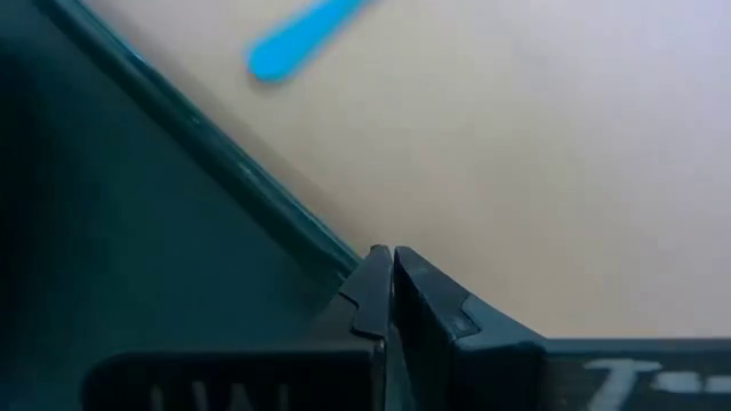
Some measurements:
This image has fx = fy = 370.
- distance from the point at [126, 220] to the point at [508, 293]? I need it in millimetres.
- 164 mm
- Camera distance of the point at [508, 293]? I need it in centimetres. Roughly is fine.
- 13 cm
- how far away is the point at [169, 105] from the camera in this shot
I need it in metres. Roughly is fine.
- 0.16 m
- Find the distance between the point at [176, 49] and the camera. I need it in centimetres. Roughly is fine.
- 17 cm
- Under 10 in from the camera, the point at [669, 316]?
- Yes
